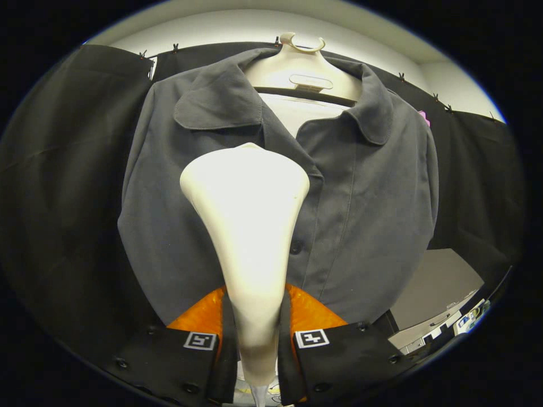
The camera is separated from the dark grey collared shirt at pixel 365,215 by 20 centimetres.
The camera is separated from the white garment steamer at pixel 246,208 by 12 centimetres.
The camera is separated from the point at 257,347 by 9 centimetres.
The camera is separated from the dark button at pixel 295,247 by 20 centimetres.
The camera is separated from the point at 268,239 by 12 centimetres.
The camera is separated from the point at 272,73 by 17 centimetres.
